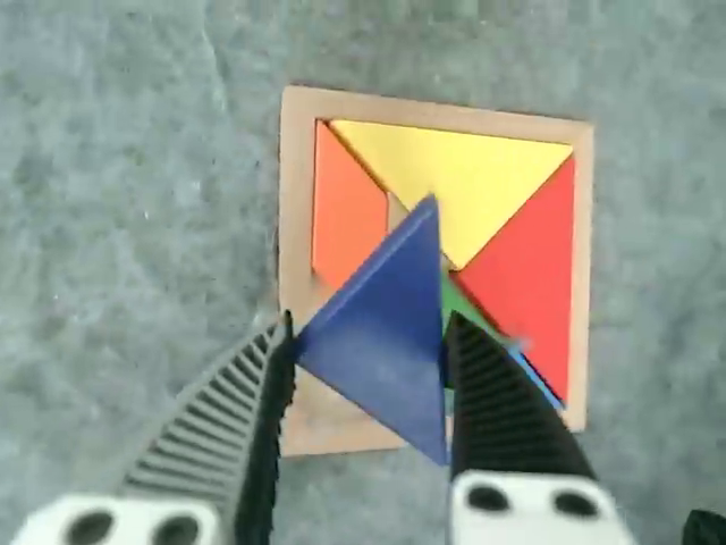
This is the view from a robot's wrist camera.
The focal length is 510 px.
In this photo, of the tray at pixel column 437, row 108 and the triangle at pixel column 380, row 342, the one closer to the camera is the triangle.
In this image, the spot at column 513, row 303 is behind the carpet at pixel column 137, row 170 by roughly 0.026 m.
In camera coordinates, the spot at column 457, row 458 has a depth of 0.083 m.
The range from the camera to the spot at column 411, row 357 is 0.119 m.
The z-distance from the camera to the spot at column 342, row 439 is 0.176 m.
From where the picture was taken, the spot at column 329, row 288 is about 0.172 m away.
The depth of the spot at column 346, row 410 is 0.177 m.
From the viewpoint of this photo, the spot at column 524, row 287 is 0.191 m away.
